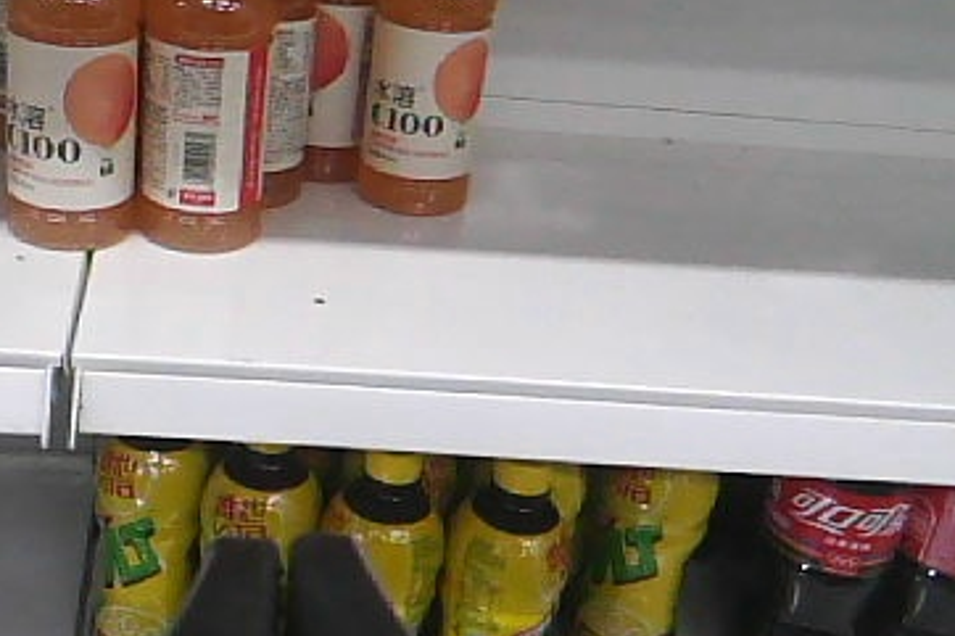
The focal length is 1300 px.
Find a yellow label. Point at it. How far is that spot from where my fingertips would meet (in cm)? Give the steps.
Where the fingertips would meet: pixel (285, 629), depth ≈ 12.0 cm
Yellow label: pixel (502, 587), depth ≈ 69.1 cm
Ahead = object depth - fingertip depth = 69.1 - 12.0 = 57.1 cm
Right of the fingertips ≈ 11.5 cm
Down from the fingertips ≈ 12.0 cm
Distance = sqrt(ahead^2 + right^2 + down^2) = sqrt(57.1^2 + 11.5^2 + 12.0^2) = 59.5 cm
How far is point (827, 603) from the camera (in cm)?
80.0
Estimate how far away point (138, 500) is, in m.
0.73
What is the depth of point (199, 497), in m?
0.74
